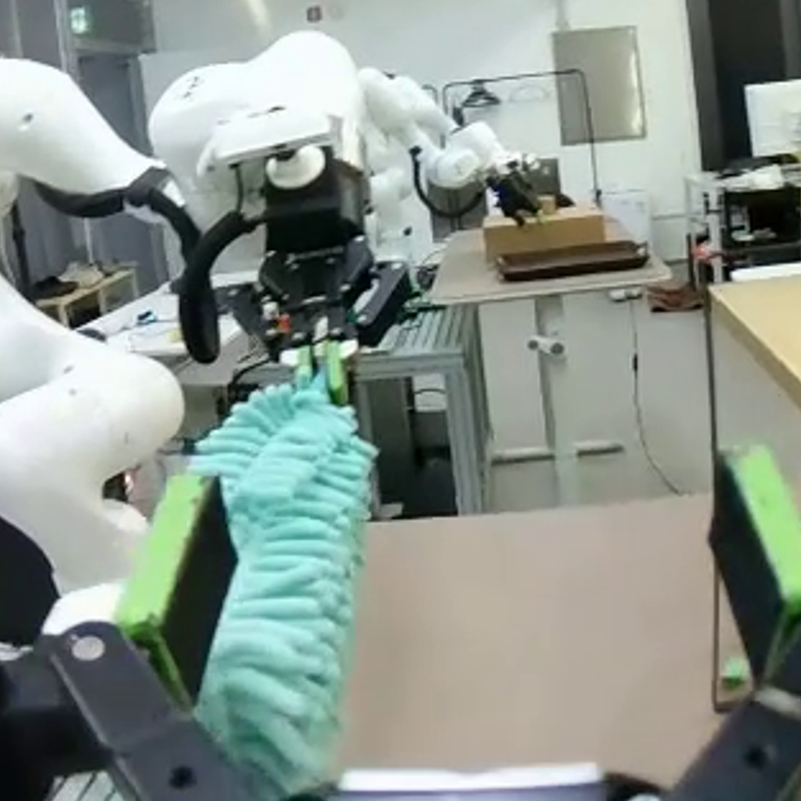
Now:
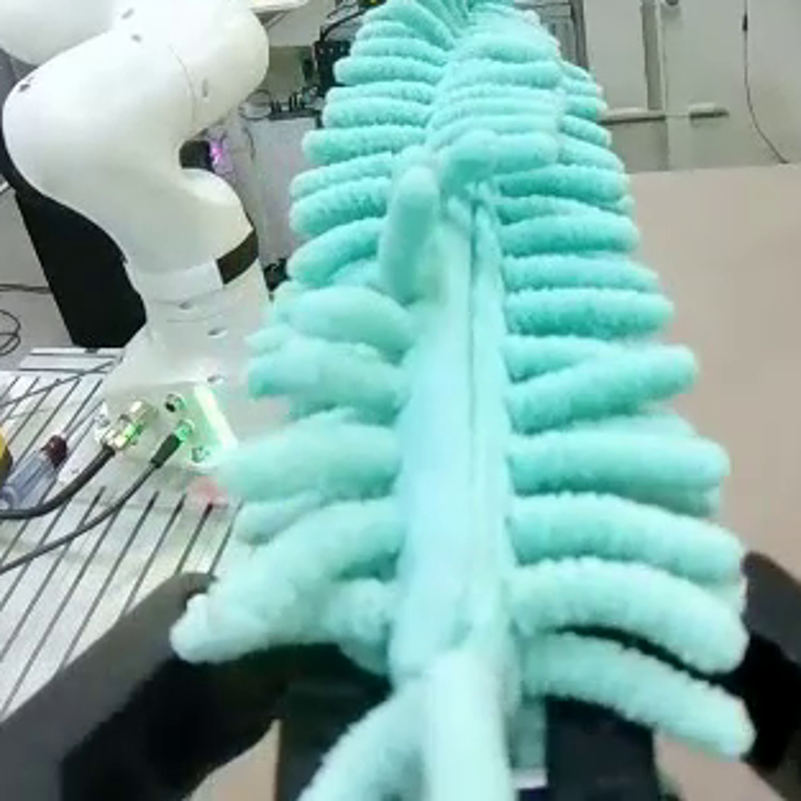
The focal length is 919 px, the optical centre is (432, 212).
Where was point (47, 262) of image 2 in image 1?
out of view
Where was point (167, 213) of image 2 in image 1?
[88, 536]
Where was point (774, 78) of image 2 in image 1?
[668, 413]
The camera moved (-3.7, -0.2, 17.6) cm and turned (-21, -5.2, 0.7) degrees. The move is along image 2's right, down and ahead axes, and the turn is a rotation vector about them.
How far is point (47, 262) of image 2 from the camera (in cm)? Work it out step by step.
Match in image 1: out of view, so can't triangulate
Depth by eye ≈ 228.4 cm
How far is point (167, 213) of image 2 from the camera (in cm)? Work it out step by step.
Match in image 1: (88, 536)
Lens distortion: too large to triangulate
Depth by eye ≈ 70.3 cm
